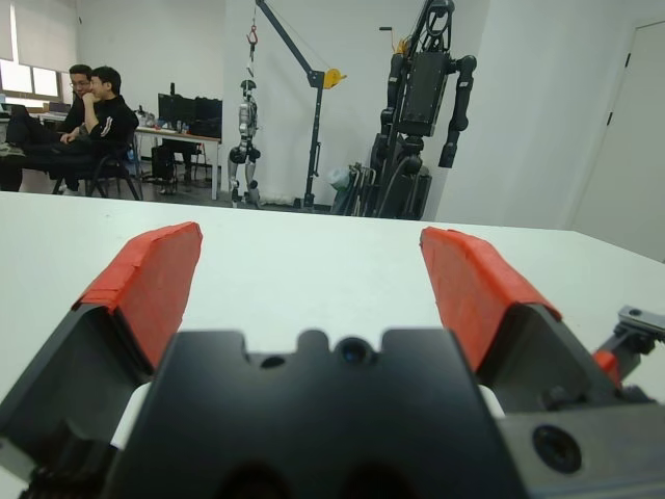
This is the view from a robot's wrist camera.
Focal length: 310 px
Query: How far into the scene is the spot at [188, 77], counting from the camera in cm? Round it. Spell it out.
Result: Four hundred centimetres
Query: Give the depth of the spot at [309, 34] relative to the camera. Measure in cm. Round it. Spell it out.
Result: Three hundred twenty-one centimetres
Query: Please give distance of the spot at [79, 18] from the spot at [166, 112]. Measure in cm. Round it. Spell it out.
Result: One hundred sixty-eight centimetres
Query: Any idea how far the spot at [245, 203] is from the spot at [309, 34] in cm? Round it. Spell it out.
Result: One hundred eighty-six centimetres
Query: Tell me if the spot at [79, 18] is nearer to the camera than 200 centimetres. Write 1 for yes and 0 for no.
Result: 0
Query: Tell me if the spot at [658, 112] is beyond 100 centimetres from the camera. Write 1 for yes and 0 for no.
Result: 1
